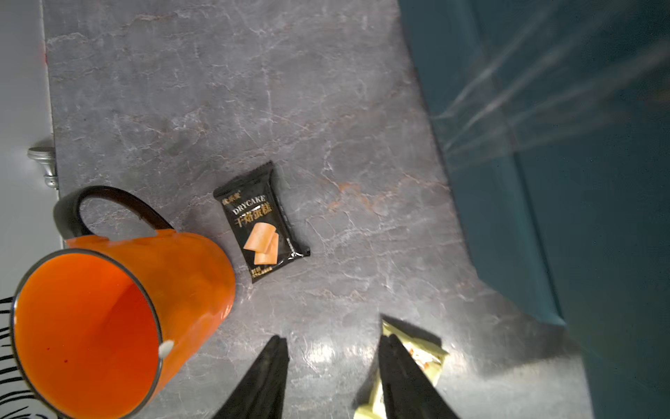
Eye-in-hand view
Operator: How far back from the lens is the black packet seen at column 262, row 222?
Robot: 18.1 cm
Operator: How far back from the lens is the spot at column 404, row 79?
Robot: 17.8 cm
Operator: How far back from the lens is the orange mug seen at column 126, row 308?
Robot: 17.5 cm
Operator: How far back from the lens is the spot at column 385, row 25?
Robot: 17.7 cm
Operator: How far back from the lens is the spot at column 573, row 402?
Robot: 18.1 cm
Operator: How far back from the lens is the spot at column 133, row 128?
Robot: 19.9 cm
